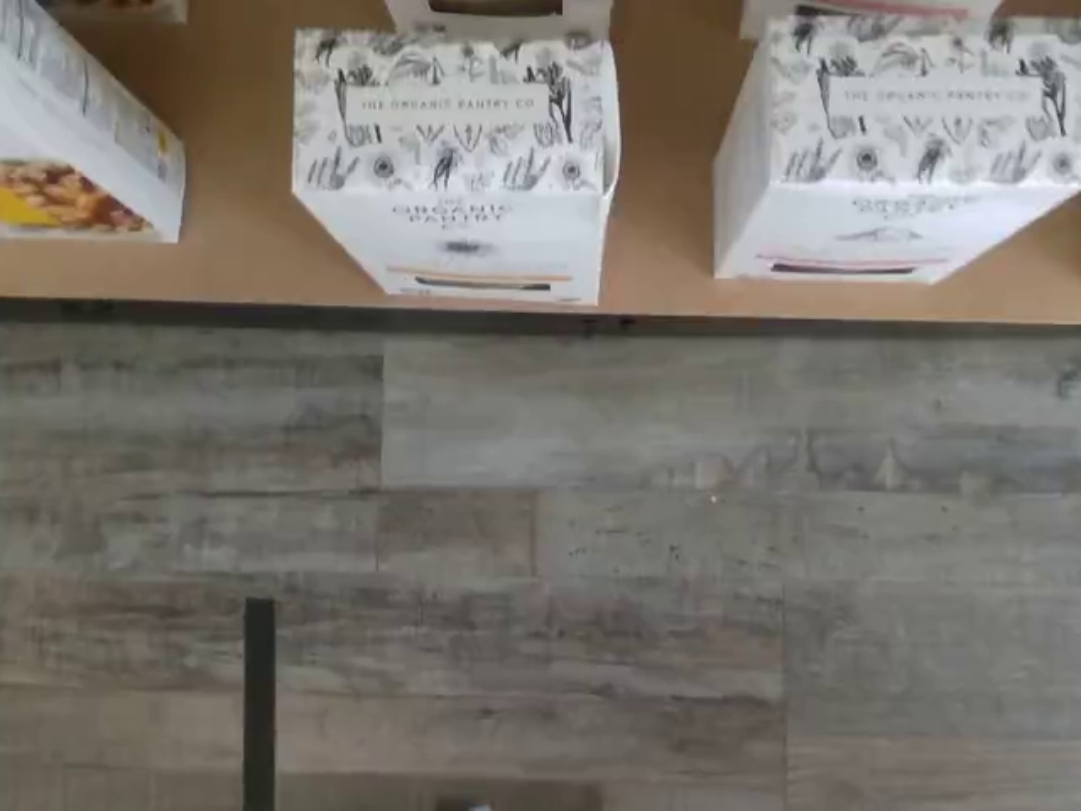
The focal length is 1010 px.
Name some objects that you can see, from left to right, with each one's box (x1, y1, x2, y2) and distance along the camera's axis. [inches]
white patterned box: [0, 0, 186, 242]; 17.9 in
white patterned box: [294, 30, 620, 304]; 15.0 in
white patterned box: [714, 17, 1081, 282]; 15.0 in

